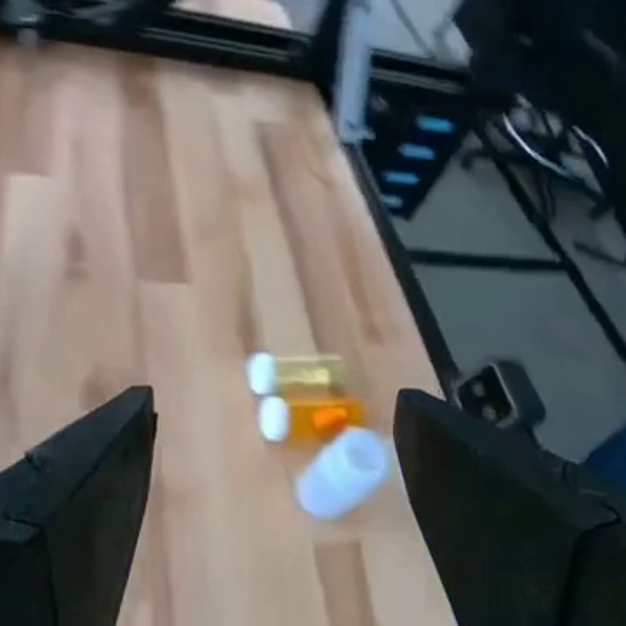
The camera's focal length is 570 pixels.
Operator: Of the small yellow bottle @ x=294, y=418 and the white bottle @ x=345, y=472, which is nearer to your fingertips?
Robot: white bottle
